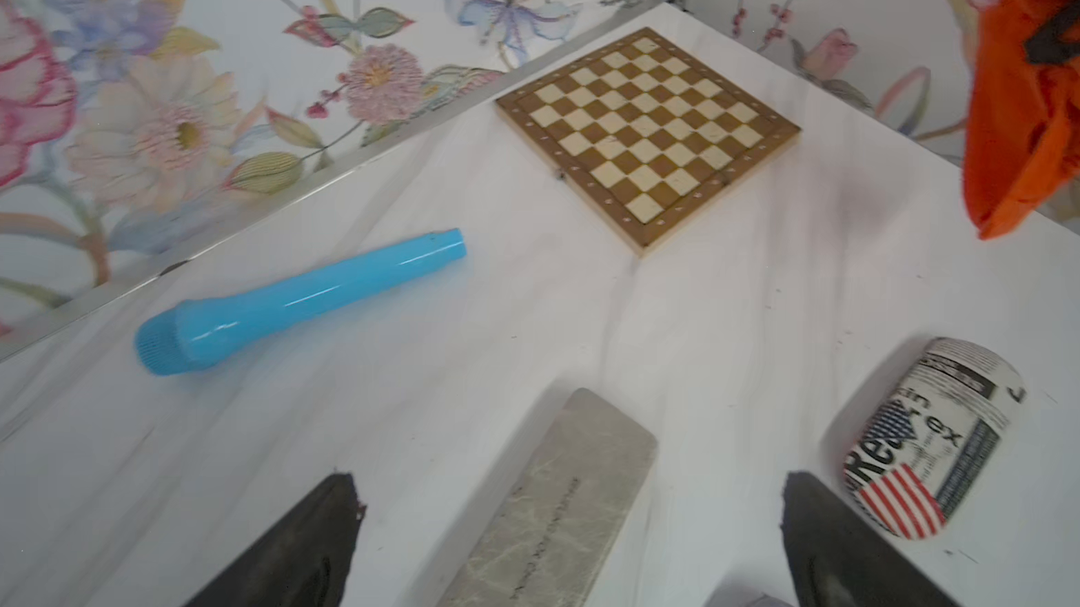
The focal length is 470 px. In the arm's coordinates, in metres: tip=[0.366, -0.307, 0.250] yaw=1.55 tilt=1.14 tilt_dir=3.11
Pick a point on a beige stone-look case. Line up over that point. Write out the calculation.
Beige stone-look case: at (546, 538)
Spot straight below the gripper: (562, 582)
Error right in the picture ≈ -0.009 m
Error up in the picture ≈ 0.020 m
Picture right, in the arm's axes = (cos(yaw), sin(yaw)) = (cos(1.55), sin(1.55)) = (0.021, 1.000)
Picture up, in the arm's axes = (-sin(yaw), cos(yaw)) = (-1.000, 0.021)
Move = error right × picture right + error up × picture up = -0.009 × (0.021, 1.000) + 0.020 × (-1.000, 0.021) = (-0.020, -0.009) m
New position = tip + move = (0.366, -0.307) + (-0.020, -0.009) = (0.346, -0.316) m
Distance to move = √((-0.020)² + (-0.009)²) = 0.022 m
Lined up already (within 0.02 m)? 0.022 ≥ 0.02, so no
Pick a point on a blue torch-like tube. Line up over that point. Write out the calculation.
Blue torch-like tube: at (296, 301)
Spot straight below the gripper: (562, 582)
Error right in the picture ≈ -0.201 m
Error up in the picture ≈ 0.162 m
Picture right, in the arm's axes = (cos(yaw), sin(yaw)) = (cos(1.55), sin(1.55)) = (0.021, 1.000)
Picture up, in the arm's axes = (-sin(yaw), cos(yaw)) = (-1.000, 0.021)
Move = error right × picture right + error up × picture up = -0.201 × (0.021, 1.000) + 0.162 × (-1.000, 0.021) = (-0.166, -0.198) m
New position = tip + move = (0.366, -0.307) + (-0.166, -0.198) = (0.200, -0.505) m
Distance to move = √((-0.166)² + (-0.198)²) = 0.258 m
Lined up already (within 0.02 m)? 0.258 ≥ 0.02, so no
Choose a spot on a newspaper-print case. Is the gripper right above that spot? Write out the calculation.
Newspaper-print case: at (933, 437)
Spot straight below the gripper: (562, 582)
Error right in the picture ≈ 0.243 m
Error up in the picture ≈ 0.073 m
Picture right, in the arm's axes = (cos(yaw), sin(yaw)) = (cos(1.55), sin(1.55)) = (0.021, 1.000)
Picture up, in the arm's axes = (-sin(yaw), cos(yaw)) = (-1.000, 0.021)
Move = error right × picture right + error up × picture up = 0.243 × (0.021, 1.000) + 0.073 × (-1.000, 0.021) = (-0.068, 0.245) m
New position = tip + move = (0.366, -0.307) + (-0.068, 0.245) = (0.298, -0.062) m
Distance to move = √((-0.068)² + 0.245²) = 0.254 m
Lined up (within 0.02 m)? 0.254 ≥ 0.02, so no
